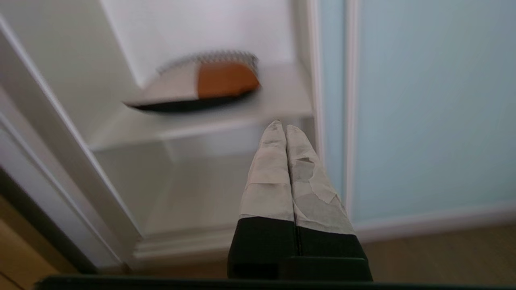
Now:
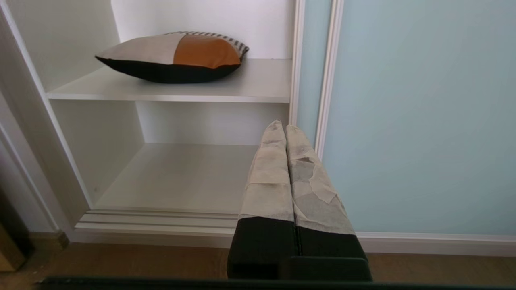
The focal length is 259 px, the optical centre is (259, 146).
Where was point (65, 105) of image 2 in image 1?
[106, 153]
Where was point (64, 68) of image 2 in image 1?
[96, 118]
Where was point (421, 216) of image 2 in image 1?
[448, 188]
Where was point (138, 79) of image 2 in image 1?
[163, 113]
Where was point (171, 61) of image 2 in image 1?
[196, 96]
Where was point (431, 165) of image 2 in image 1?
[451, 143]
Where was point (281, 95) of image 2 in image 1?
[302, 105]
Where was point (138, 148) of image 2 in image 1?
[167, 170]
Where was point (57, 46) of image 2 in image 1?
[87, 100]
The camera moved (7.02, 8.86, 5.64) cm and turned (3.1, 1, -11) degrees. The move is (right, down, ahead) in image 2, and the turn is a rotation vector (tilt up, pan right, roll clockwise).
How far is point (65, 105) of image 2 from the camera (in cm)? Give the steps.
Same point in image 1: (106, 153)
Lens distortion: small
Corrected for the turn = (106, 153) rotated by (-3.1, -1, 11) degrees = (100, 137)
Parallax in x = 100 - 65 = 35 px
Pixels from centre = 100 - 259 = -159 px
Depth = (focal length · move right - pixels from centre · move ahead) / parallax = (259 · 7.02 - (-159) · 5.64) / 35 = (1818.18 - (-896.76)) / 35 = 2714.94 / 35 = 77.6 cm
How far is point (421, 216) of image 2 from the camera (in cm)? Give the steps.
Same point in image 1: (448, 188)
Lens distortion: small
Corrected for the turn = (448, 188) rotated by (-3.1, -1, 11) degrees = (431, 237)
Parallax in y = 237 - 216 = 21 px
Pixels from centre = 237 - 146 = 91 px
Depth = (focal length · move down - pixels from centre · move ahead) / parallax = (259 · 8.86 - 91 · 5.64) / 21 = (2294.74 - 513.24) / 21 = 1781.5 / 21 = 84.8 cm
